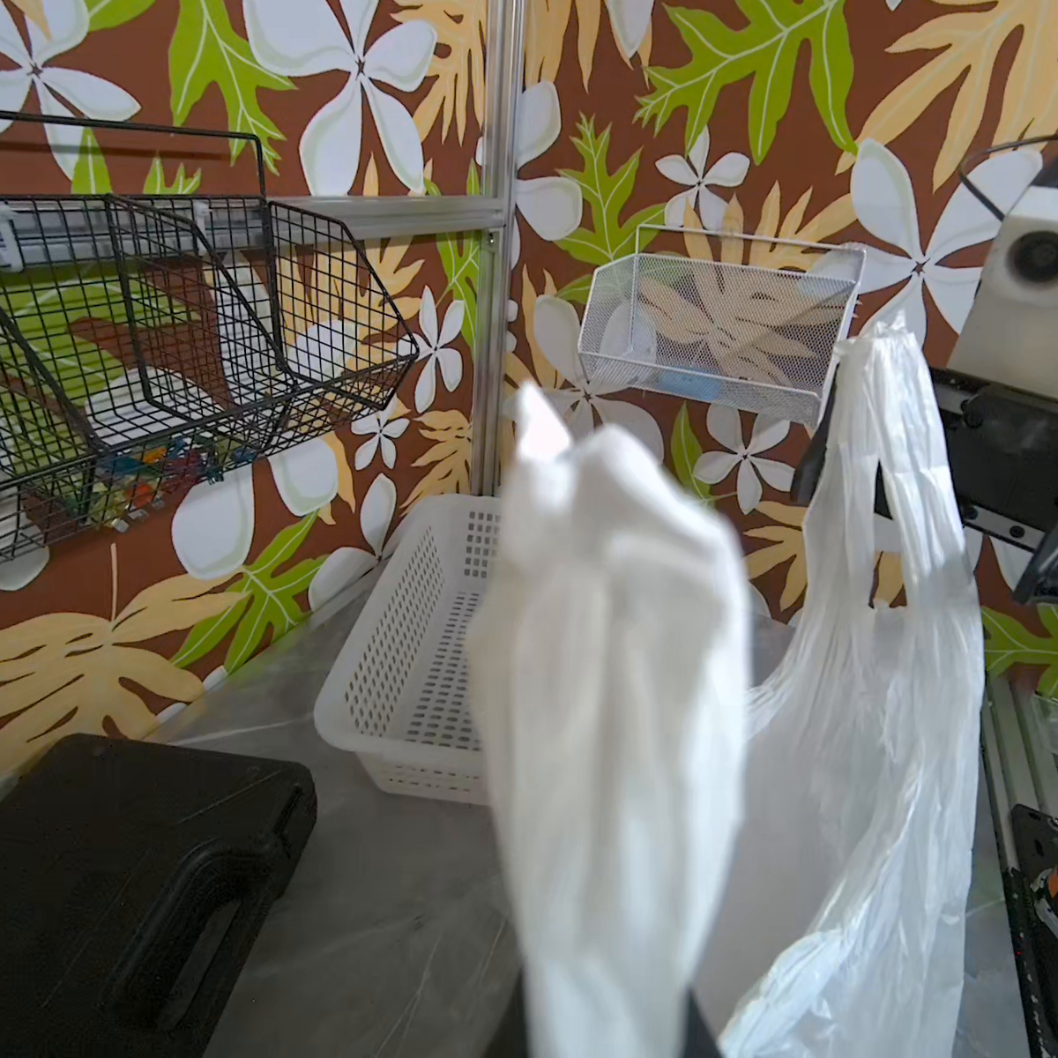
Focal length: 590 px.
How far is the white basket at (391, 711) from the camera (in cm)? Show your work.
Real span ~ 26.9 cm
Edges: (398, 793), (410, 515)
Span in the image = sqrt((410 - 398)**2 + (793 - 515)**2) = 278 px
Distance from the camera = focal length * real span / span in the image = 590 * 26.9 / 278 = 57.1 cm
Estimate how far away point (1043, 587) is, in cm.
20.5
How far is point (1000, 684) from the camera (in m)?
0.738
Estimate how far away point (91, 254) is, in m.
0.363
